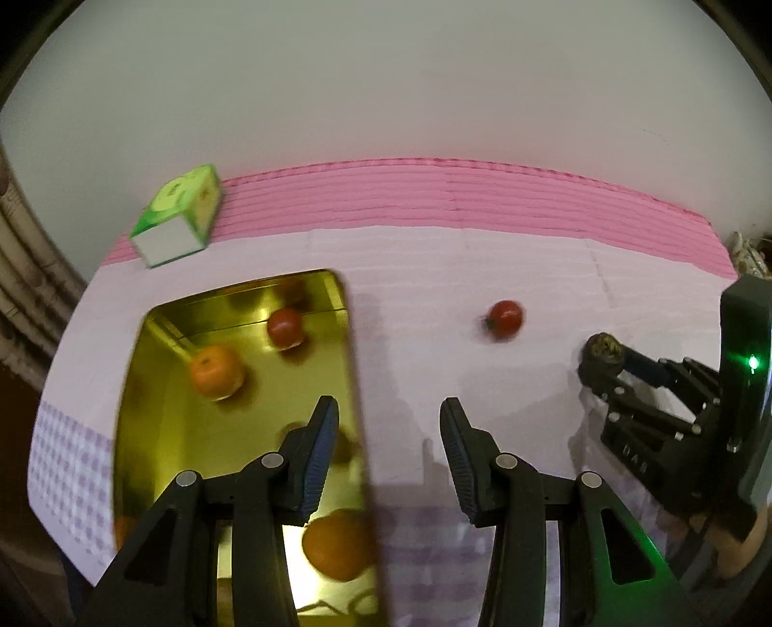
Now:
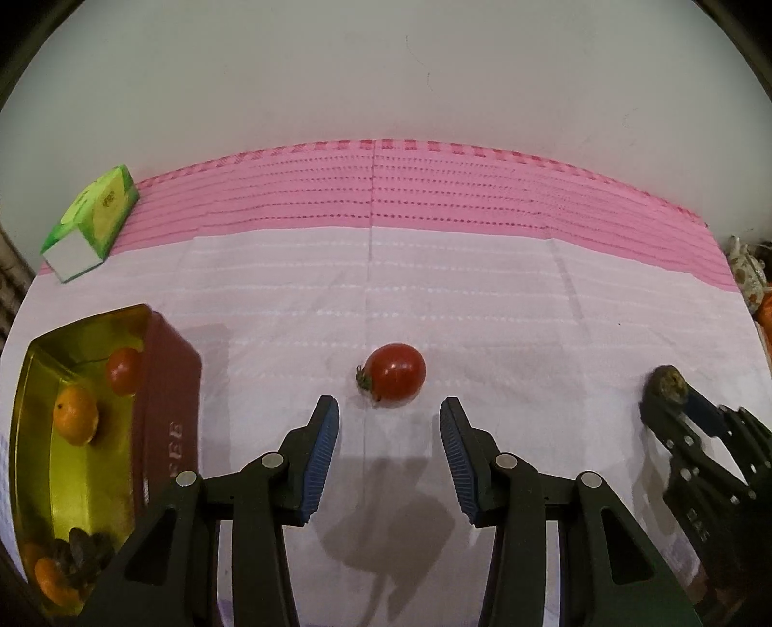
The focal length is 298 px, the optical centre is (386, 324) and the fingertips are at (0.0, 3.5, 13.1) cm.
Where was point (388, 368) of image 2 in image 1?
[505, 313]
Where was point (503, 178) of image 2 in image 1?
[545, 192]
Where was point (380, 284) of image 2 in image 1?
[478, 266]
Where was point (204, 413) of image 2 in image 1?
[368, 355]
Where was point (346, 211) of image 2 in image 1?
[440, 215]
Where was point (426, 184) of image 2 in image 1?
[492, 197]
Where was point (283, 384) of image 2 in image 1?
[428, 331]
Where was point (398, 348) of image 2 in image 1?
[506, 302]
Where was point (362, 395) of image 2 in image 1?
[484, 335]
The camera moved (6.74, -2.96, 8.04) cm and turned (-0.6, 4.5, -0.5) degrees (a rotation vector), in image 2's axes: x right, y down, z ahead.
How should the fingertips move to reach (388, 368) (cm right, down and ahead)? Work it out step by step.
Match in image 1: (505, 313)
Lens distortion: too large to triangulate
Estimated depth ≈ 13.0 cm
Right of the camera = (x - centre x) · depth / focal length = (388 - 386) · 13.0 / 298 = 0.1 cm
Down from the camera = (y - centre y) · depth / focal length = (368 - 324) · 13.0 / 298 = 1.9 cm
From the fingertips = (right, down, depth) - fingertips = (0.1, 1.9, 13.0) - (0.0, 3.5, 13.1) = (0.1, -1.6, -0.1) cm
Would closing now pinch that exact spot? maybe
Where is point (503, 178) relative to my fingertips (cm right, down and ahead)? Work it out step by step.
Match in image 1: (545, 192)
Lens distortion: too large to triangulate
Estimated depth ≈ 25.1 cm
Right of the camera ≈ 11.4 cm
Down from the camera ≈ -14.3 cm
From the fingertips = (right, down, depth) - fingertips = (11.4, -14.3, 25.1) - (0.0, 3.5, 13.1) = (11.4, -17.8, 12.0) cm
Would closing now pinch that exact spot? no
